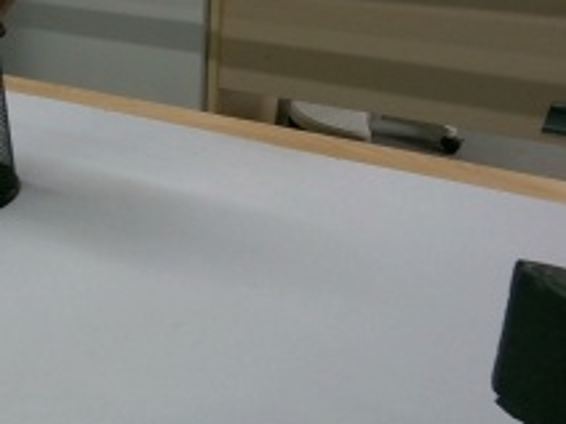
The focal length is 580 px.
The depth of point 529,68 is 52.5 inches.
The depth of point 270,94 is 60.8 inches.
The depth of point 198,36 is 58.9 inches.
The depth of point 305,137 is 20.8 inches.
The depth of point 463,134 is 87.4 inches.
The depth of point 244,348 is 9.5 inches.
